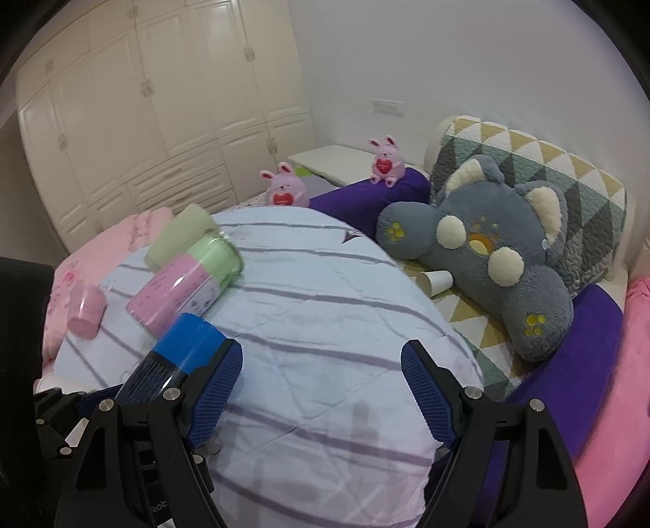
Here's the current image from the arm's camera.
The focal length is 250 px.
depth to the spot at (277, 90)	1521mm
depth reading for the spot at (434, 169)	738mm
depth at the spot at (362, 279)	256mm
